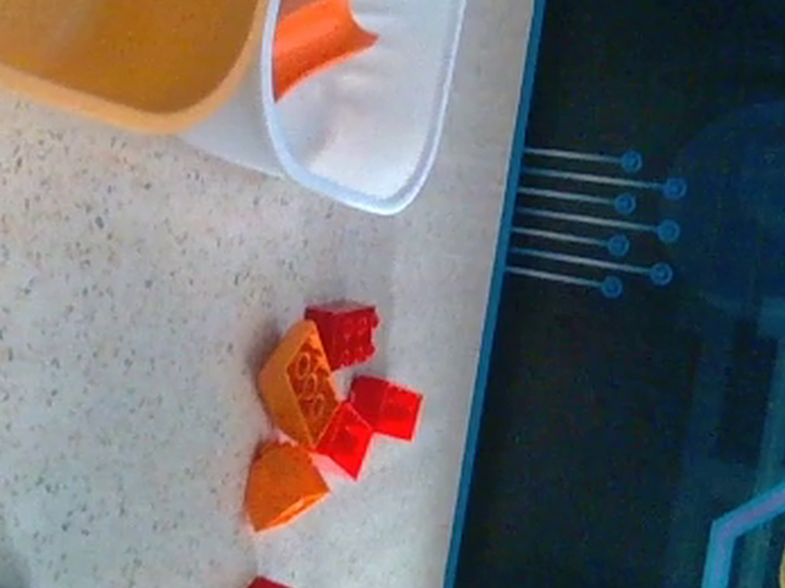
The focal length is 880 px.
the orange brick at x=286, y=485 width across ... 3.8 cm.
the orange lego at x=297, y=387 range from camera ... 43.0 cm.
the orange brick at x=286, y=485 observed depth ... 43.3 cm.
